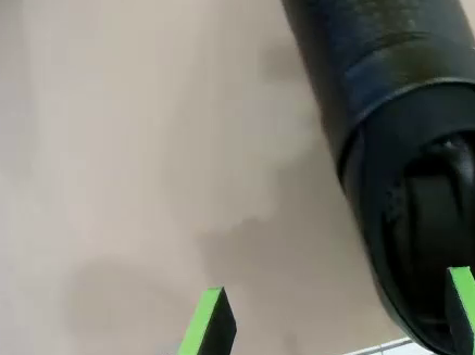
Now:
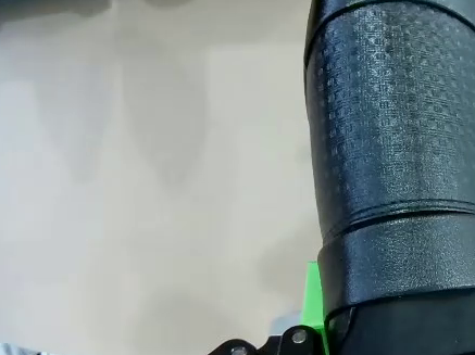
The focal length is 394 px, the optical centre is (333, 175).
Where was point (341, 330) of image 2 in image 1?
on the gripper
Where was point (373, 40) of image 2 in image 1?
moved
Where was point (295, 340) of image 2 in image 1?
on the gripper
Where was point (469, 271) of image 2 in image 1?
moved
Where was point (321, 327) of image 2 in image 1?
on the gripper
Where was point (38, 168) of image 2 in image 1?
out of view
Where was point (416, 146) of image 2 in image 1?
moved
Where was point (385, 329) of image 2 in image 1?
on the gripper
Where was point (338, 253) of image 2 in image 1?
on the gripper
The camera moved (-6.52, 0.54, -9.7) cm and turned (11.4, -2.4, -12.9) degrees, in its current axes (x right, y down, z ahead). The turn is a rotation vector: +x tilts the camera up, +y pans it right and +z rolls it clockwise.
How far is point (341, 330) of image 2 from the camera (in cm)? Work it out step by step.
Match in image 1: it moves with the camera, so can't triangulate
Estimated depth ≈ 9.6 cm
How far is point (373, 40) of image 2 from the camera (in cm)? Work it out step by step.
Match in image 1: it moved, so can't triangulate
Estimated depth ≈ 11.3 cm
